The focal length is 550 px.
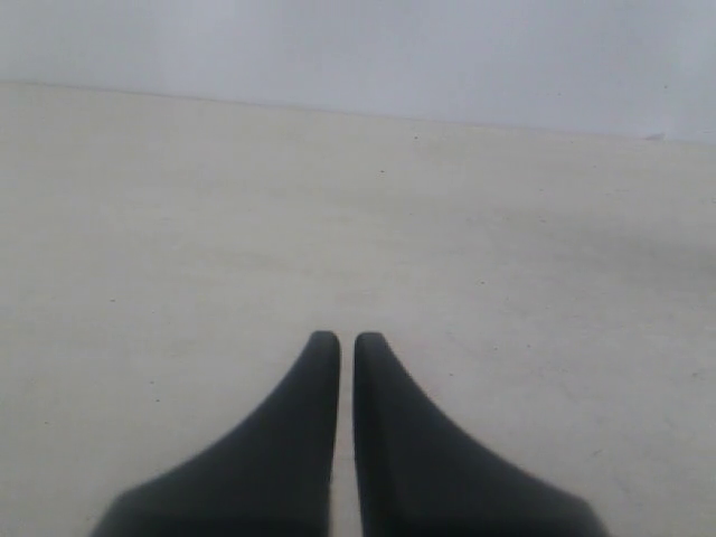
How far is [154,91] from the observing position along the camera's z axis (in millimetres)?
626

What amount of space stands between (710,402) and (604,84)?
1.282 ft

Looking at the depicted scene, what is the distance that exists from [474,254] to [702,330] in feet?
0.542

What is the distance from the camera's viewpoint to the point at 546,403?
325 millimetres

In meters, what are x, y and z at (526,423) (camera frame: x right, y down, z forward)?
(0.096, 0.101, 0.312)

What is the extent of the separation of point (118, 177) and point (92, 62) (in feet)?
0.679

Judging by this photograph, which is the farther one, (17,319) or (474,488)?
(17,319)

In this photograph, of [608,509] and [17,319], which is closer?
[608,509]

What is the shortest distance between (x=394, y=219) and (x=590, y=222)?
0.177 m

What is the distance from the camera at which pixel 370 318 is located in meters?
0.368

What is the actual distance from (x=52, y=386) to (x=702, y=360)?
0.401 meters

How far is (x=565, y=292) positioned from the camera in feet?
1.342

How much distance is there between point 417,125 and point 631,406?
1.274ft

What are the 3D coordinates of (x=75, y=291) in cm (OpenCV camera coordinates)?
(-18.4, 3.1, 36.4)

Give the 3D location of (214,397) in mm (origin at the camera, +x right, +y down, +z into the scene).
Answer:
(-78, 85, 306)

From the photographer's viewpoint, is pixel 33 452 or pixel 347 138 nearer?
pixel 33 452

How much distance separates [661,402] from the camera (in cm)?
33.6

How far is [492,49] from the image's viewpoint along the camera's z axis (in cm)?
59.3

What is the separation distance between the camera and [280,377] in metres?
0.321

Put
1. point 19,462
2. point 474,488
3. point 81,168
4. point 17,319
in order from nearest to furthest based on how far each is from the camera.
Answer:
point 474,488 < point 19,462 < point 17,319 < point 81,168

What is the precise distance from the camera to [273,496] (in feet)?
0.183

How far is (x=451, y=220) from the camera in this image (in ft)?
1.551

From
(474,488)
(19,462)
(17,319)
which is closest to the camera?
(474,488)
